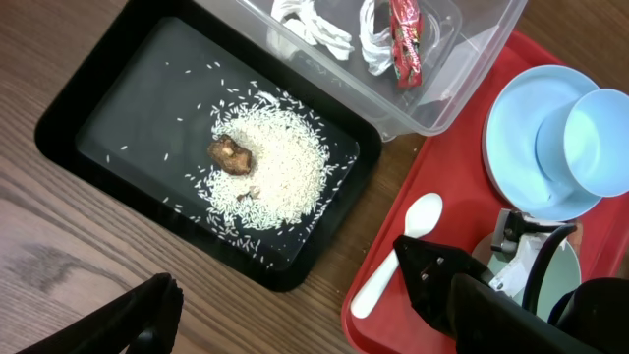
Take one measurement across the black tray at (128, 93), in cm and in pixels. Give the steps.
Real size ≈ 27.4 cm
Edge pixels: (87, 57), (338, 225)
Size in pixels = √((338 − 87)² + (225 − 57)²) = 302 px
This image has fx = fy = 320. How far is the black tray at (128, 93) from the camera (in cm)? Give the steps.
Depth = focal length × real size ÷ size in pixels = 320 × 27.4 ÷ 302 = 29.0 cm
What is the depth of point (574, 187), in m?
0.362
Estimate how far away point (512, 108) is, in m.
0.379
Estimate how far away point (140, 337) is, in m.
0.079
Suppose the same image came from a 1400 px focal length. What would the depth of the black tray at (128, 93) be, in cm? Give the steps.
Depth = focal length × real size ÷ size in pixels = 1400 × 27.4 ÷ 302 = 127.0 cm
